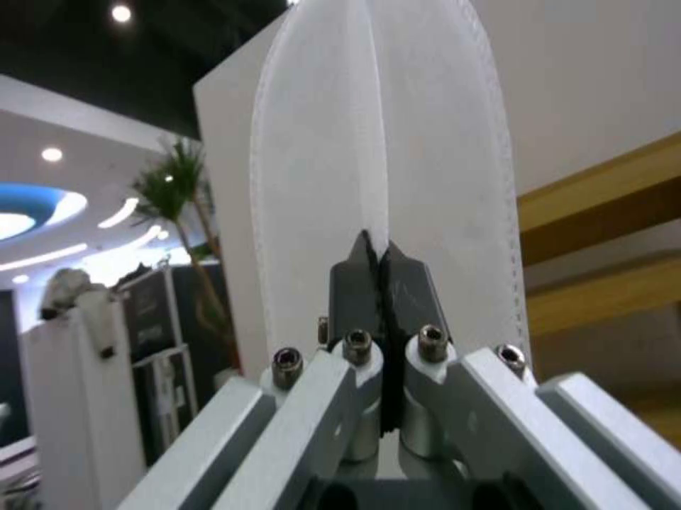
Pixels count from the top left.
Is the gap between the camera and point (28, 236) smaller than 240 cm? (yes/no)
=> No.
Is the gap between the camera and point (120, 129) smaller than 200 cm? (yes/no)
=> No.
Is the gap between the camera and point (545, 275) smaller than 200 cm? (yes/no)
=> Yes.
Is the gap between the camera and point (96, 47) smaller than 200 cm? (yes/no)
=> No.
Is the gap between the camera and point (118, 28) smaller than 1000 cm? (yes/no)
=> Yes.
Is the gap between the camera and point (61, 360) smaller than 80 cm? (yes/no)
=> No.
